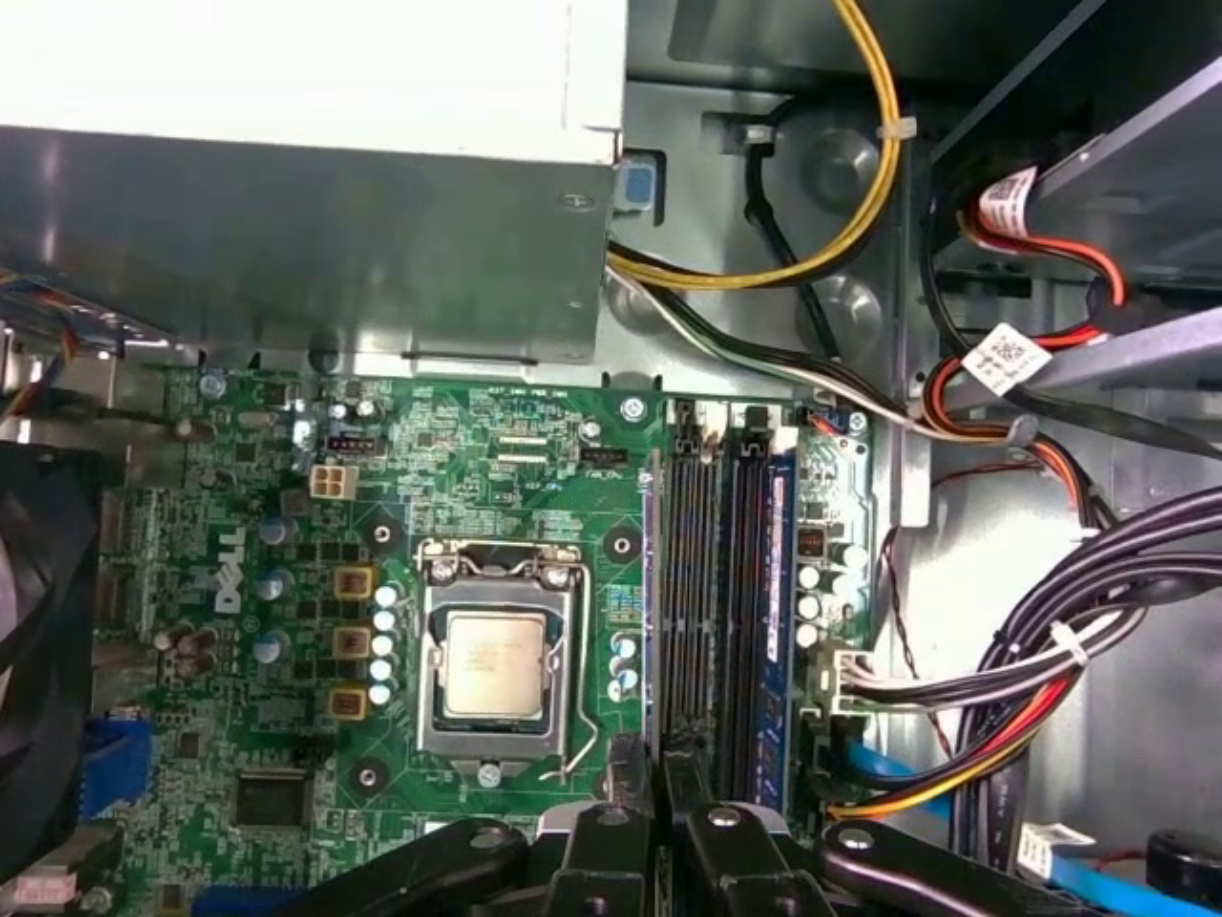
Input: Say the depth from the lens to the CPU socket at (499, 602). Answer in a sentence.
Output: The CPU socket at (499, 602) has a depth from the camera of 233 millimetres.
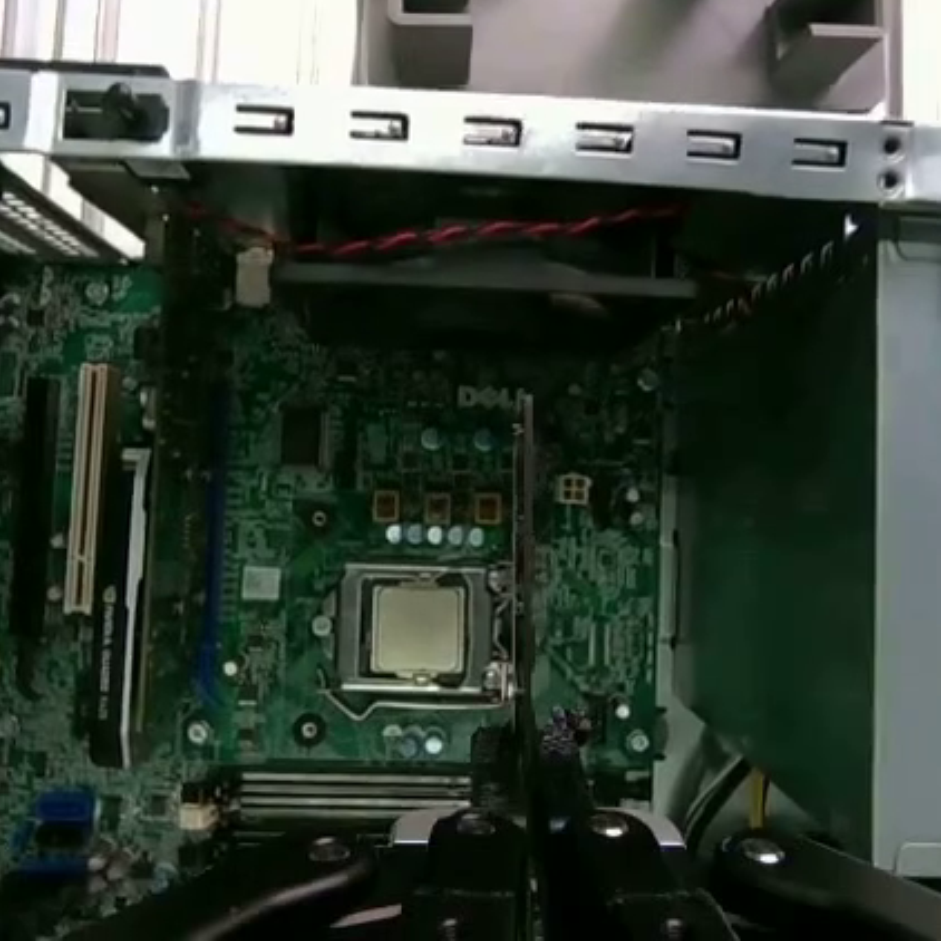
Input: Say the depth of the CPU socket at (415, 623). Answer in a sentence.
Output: The CPU socket at (415, 623) has a depth from the camera of 315 millimetres.
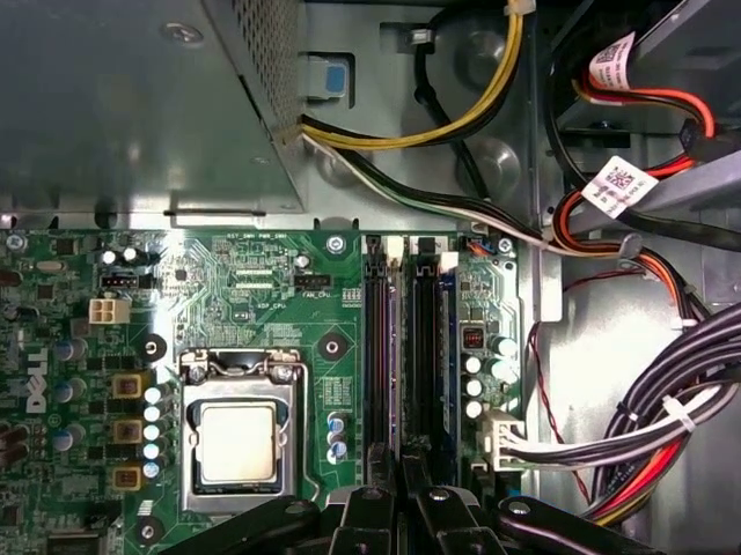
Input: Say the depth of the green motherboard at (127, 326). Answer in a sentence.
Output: The green motherboard at (127, 326) has a depth from the camera of 191 millimetres.
